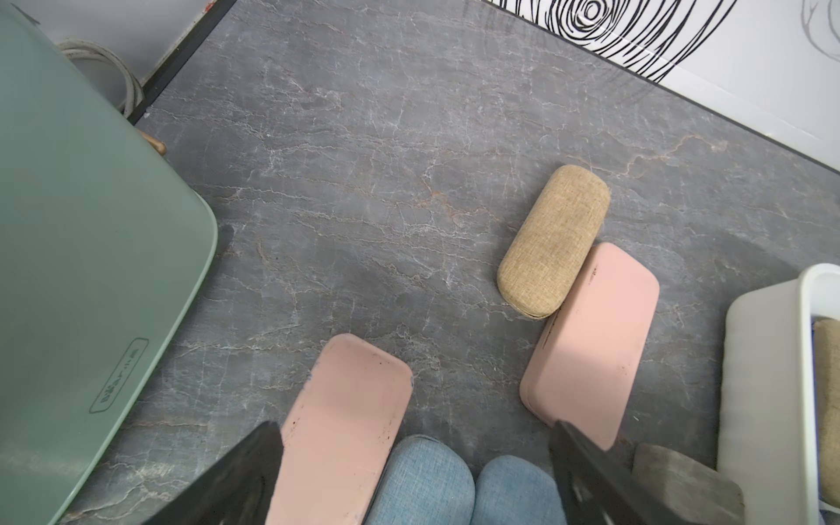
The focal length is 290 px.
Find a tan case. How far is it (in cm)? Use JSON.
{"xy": [554, 240], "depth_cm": 25.7}
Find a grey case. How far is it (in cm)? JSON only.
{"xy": [677, 477], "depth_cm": 21.7}
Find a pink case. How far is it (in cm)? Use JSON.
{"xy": [595, 337], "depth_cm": 24.1}
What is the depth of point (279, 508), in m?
0.171
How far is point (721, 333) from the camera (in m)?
0.305
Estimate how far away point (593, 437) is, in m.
0.215
